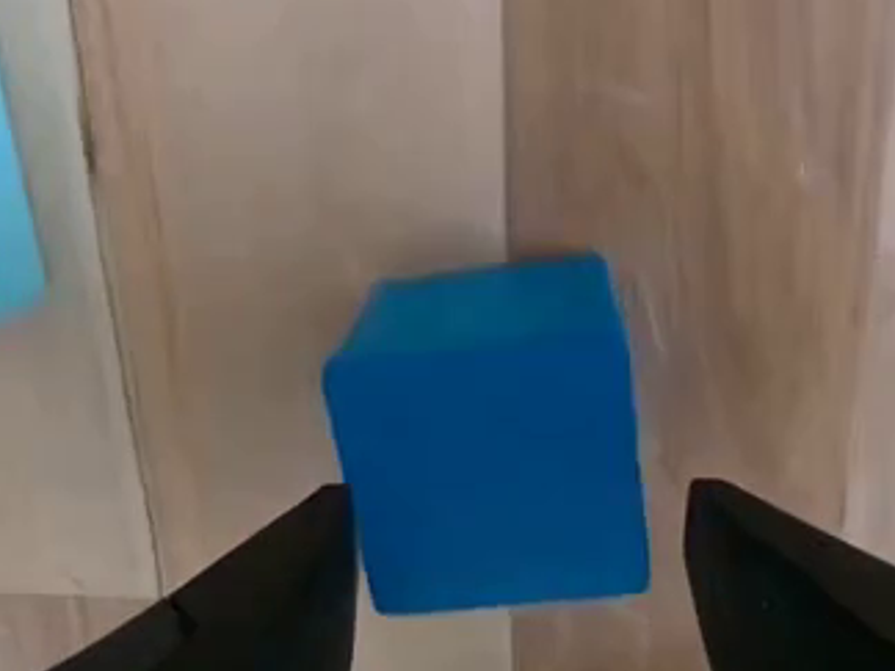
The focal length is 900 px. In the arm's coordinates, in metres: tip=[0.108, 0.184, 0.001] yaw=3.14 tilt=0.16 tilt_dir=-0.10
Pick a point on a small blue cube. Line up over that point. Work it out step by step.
Small blue cube: pixel (476, 387)
Where the gripper would land: (534, 516)
Offset right in the picture ≈ -0.006 m
Offset up in the picture ≈ 0.022 m
Picture right, in the arm's axes = (cos(yaw), sin(yaw)) = (cos(3.14), sin(3.14)) = (-1.000, 0.002)
Picture up, in the arm's axes = (-sin(yaw), cos(yaw)) = (-0.002, -1.000)
Move = offset right × picture right + offset up × picture up = -0.006 × (-1.000, 0.002) + 0.022 × (-0.002, -1.000) = (0.006, -0.022) m
Goal = tip + move = (0.108, 0.184) + (0.006, -0.022) = (0.114, 0.162) m
Length of the move = √(0.006² + (-0.022)²) = 0.023 m
Already lined up (within 0.02 m)? 0.023 ≥ 0.02, so no
